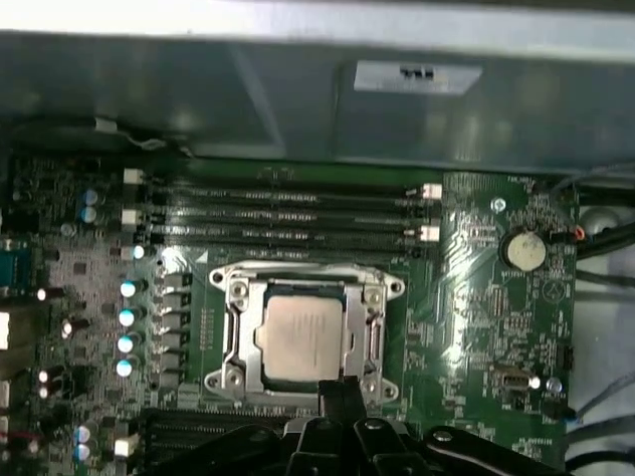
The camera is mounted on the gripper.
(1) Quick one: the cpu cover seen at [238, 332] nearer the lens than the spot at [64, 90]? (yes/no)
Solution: No.
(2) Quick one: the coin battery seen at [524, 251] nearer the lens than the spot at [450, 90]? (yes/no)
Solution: No.
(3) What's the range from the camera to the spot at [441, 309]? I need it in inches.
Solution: Close to 8.3 inches.
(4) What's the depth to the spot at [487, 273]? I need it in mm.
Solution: Roughly 211 millimetres.
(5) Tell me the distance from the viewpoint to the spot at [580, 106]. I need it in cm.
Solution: It's 11.6 centimetres away.
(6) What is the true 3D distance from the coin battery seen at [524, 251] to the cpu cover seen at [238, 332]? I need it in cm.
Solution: Around 15.4 centimetres.
